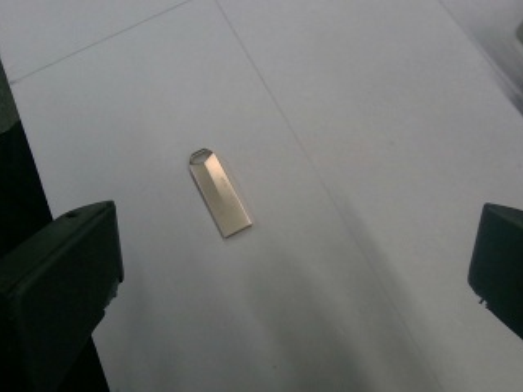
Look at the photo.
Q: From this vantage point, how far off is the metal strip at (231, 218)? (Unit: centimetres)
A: Seen from the camera, the metal strip at (231, 218) lies at a depth of 14.5 cm.
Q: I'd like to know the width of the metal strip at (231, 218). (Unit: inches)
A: Measured across, the metal strip at (231, 218) comes to 0.5 in.
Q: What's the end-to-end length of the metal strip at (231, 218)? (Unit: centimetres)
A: Taking its longest dimension, the metal strip at (231, 218) measures about 3.9 cm.
